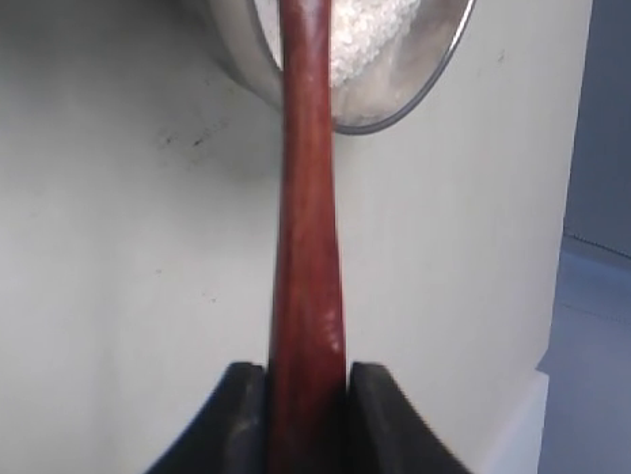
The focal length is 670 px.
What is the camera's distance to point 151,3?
0.724 ft

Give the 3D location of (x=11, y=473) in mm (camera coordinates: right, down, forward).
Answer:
(-104, 81, 231)

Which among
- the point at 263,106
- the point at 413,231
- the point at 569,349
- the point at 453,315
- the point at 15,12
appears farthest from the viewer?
the point at 569,349

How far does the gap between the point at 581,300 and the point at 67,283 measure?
3.315 ft

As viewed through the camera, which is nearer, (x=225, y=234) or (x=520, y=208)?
(x=225, y=234)

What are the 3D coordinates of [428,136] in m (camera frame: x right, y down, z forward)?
(0.068, -0.061, 0.406)

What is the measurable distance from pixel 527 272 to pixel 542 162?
11.7cm

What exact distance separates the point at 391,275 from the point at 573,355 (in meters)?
0.848

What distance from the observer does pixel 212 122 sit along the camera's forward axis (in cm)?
25.8

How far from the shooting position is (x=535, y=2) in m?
0.478

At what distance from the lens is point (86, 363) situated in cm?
24.4

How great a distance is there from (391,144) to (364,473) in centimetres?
29.5

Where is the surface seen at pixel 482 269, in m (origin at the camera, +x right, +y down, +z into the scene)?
(0.137, 0.027, 0.550)

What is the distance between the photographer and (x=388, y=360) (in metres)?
0.456

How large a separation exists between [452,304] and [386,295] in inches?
4.55

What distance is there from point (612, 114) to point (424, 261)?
60.6 cm

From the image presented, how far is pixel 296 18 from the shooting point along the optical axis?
0.113 metres

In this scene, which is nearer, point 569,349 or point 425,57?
point 425,57

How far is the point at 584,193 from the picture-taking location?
3.367 feet

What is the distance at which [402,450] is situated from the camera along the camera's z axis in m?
0.087

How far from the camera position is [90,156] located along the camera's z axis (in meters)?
0.219

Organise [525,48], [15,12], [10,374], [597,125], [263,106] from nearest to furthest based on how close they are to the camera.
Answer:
[15,12] → [10,374] → [263,106] → [525,48] → [597,125]
